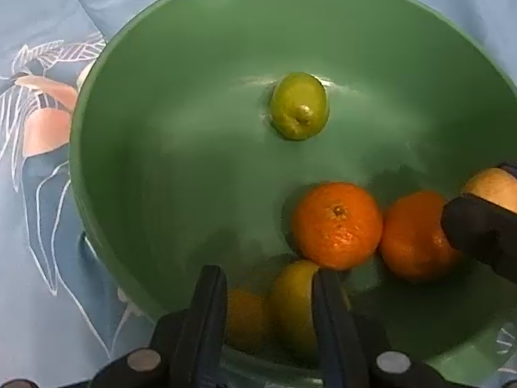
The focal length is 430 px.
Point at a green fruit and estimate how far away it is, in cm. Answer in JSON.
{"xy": [299, 104], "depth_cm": 22.7}
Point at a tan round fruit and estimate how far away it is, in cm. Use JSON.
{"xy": [499, 190], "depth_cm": 12.6}
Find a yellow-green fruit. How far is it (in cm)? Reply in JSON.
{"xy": [292, 311], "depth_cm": 16.6}
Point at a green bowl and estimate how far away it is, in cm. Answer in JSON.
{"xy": [168, 170], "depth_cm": 21.7}
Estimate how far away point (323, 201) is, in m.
0.19
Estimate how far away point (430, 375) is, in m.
0.07
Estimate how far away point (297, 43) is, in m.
0.24
